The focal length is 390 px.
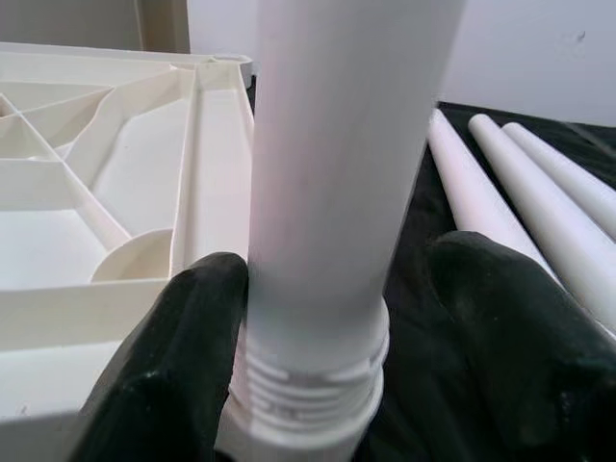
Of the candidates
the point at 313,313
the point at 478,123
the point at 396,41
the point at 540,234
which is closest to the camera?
the point at 396,41

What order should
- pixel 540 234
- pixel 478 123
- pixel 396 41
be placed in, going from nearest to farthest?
pixel 396 41 → pixel 540 234 → pixel 478 123

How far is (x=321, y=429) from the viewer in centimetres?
9.3

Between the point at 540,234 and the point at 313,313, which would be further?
the point at 540,234

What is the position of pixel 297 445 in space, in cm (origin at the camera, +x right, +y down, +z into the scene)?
(-0.3, 5.2, 9.1)

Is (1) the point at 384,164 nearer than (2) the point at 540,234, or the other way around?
(1) the point at 384,164

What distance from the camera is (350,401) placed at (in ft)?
0.323

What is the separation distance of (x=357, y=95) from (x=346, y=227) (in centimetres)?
2.5

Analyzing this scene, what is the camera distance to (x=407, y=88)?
6.7 cm

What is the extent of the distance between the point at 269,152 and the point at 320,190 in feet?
0.044

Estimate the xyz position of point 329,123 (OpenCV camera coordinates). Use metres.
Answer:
(0.003, -0.017, 0.066)

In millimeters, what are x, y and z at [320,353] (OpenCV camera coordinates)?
(3, 30, 90)

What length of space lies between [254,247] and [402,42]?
52mm

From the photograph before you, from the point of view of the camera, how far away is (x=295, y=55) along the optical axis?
0.212ft

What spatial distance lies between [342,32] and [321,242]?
3.8 centimetres

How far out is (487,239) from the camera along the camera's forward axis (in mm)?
86

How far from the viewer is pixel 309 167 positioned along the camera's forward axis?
7.0 centimetres

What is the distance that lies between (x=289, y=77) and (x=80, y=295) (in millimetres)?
81

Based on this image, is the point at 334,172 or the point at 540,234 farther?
the point at 540,234

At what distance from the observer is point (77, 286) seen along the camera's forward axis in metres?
0.102

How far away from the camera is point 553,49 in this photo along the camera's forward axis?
0.459 m

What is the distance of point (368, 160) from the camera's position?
2.77 inches
